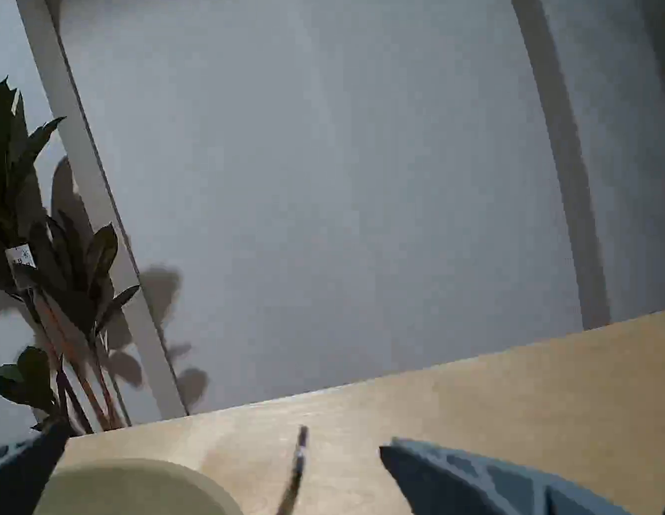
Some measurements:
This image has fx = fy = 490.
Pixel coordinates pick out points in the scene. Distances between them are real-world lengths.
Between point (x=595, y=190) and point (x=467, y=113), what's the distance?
0.51 m
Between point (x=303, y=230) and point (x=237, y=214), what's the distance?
0.22 m
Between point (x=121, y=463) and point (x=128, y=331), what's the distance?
1.37 m
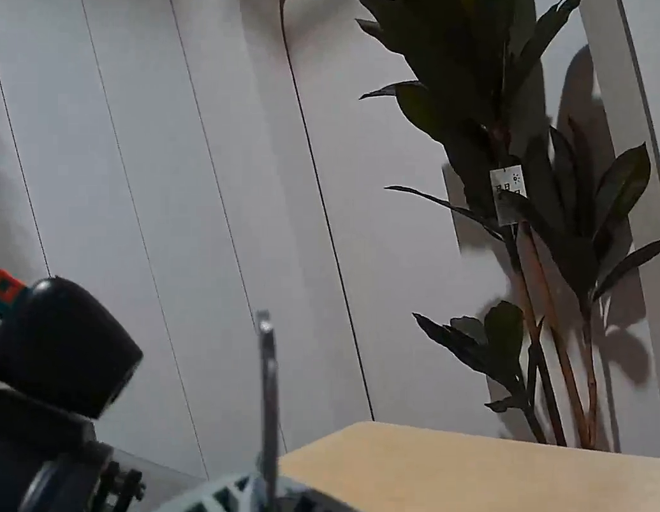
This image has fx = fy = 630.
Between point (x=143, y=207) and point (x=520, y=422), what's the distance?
1.67 m
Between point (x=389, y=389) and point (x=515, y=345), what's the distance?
1.14 m
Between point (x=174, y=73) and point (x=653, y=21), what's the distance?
1.91 m
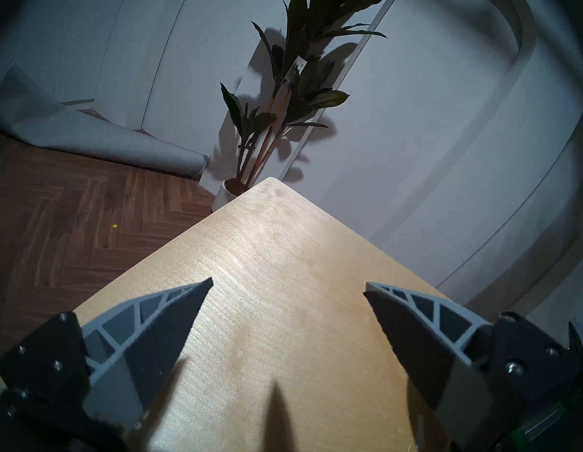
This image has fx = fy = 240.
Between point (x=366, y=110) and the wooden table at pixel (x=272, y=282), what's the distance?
1.44 m
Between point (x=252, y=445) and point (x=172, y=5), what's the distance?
2.22 m
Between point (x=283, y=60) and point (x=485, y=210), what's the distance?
1.39 m
